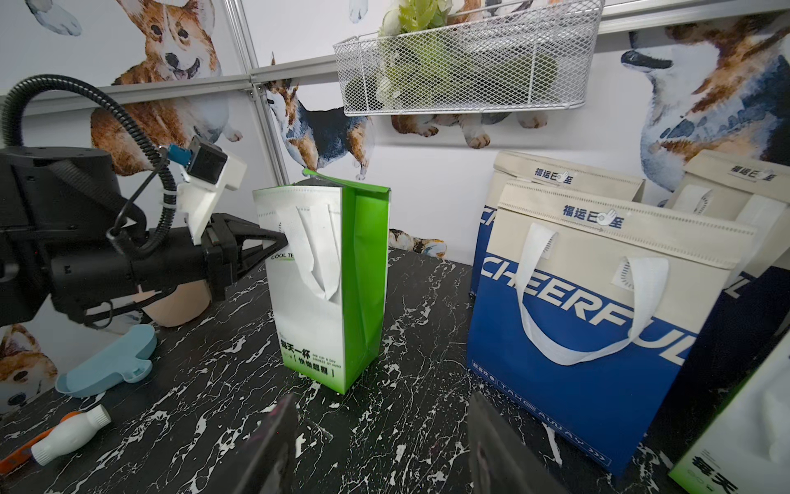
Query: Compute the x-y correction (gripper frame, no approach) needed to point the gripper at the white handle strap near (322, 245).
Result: Move 7.5 centimeters to the left and 5.4 centimeters down.
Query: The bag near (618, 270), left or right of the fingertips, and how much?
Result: Just about 22.0 centimeters to the right.
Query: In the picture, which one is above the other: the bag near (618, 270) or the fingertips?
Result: The bag near (618, 270) appears above the fingertips in the picture.
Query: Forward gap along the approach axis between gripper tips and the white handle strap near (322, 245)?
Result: That'd be 23.3 centimeters.
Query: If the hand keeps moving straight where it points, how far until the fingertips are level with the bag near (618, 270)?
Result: The bag near (618, 270): 16.5 centimeters.
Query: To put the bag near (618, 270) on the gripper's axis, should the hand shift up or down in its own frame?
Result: To aim directly at the bag near (618, 270), the end effector must shift, in its own frame, down.
